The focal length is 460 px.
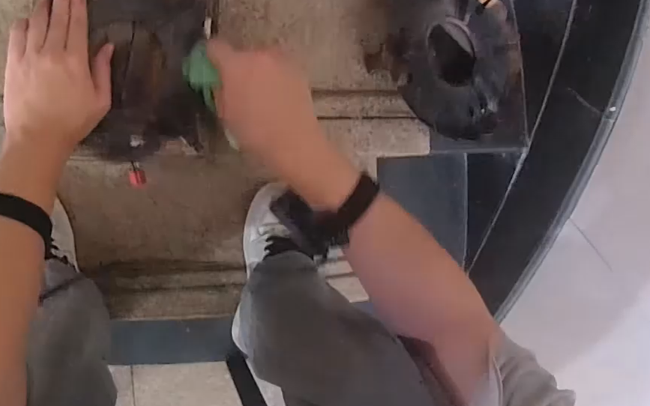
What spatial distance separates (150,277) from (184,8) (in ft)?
1.390

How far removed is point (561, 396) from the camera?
0.857ft

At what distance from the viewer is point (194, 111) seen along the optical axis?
43.0 cm

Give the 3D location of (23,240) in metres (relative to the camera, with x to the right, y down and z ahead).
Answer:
(-0.197, 0.031, 0.260)

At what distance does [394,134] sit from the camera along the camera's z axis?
0.610 m

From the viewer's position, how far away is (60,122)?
33.4cm

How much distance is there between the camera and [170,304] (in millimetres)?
688

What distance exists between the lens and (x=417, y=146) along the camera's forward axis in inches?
24.64

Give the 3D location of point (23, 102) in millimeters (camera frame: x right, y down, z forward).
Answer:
(-253, -81, 323)

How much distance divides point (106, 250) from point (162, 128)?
0.306m

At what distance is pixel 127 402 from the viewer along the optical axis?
878mm

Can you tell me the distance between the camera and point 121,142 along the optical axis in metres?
0.417

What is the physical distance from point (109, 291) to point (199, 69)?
41.9cm

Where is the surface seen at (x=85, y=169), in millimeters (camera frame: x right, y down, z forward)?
(-346, -44, 606)

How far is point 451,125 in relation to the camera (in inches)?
22.35
